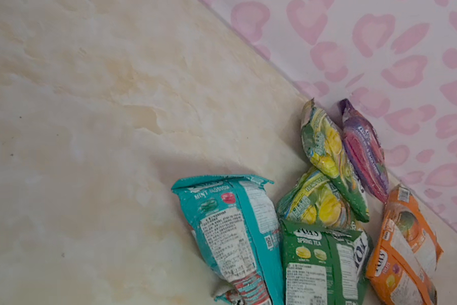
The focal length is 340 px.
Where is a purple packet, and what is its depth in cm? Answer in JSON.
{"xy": [362, 142], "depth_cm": 52.4}
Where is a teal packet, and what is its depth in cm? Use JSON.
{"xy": [226, 203], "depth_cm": 32.0}
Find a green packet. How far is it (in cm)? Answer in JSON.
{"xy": [324, 256], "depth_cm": 37.6}
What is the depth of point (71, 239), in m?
0.262
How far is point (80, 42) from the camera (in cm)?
32.8
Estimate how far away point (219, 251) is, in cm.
29.8
